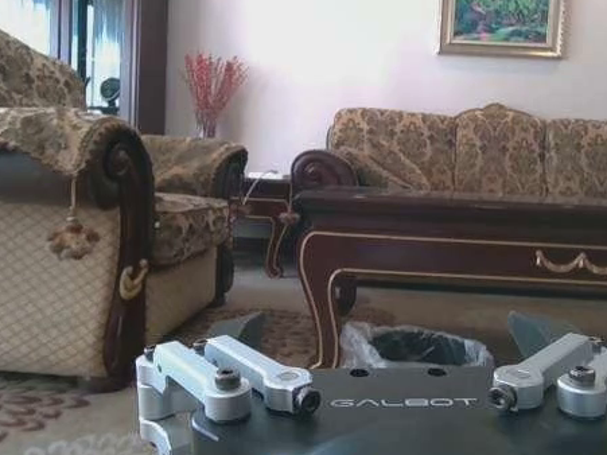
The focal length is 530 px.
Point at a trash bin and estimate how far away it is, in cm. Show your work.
Pixel: (370, 347)
Edge pixels: (341, 345), (483, 345)
Apparent span = 483 - 341 = 142 px
Real span ≈ 26.0 cm
Depth = focal length * real span / apparent span = 530 * 26.0 / 142 = 97.0 cm
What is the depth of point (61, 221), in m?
1.198
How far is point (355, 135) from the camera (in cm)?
310.9
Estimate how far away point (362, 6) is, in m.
3.387
